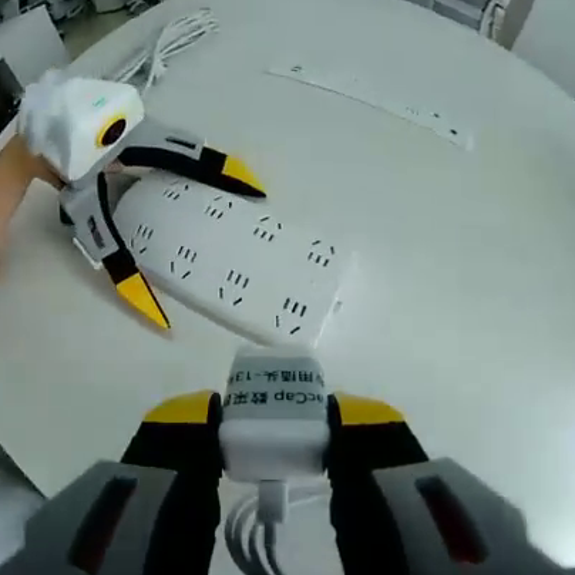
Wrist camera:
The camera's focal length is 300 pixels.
Is the breadth of the strip smaller than 4 centimeters? Answer: nope
Which is nearest the camera out of the white desk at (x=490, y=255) and the charger? Answer: the charger
What is the depth value of the strip (cm)? Answer: approx. 22 centimeters
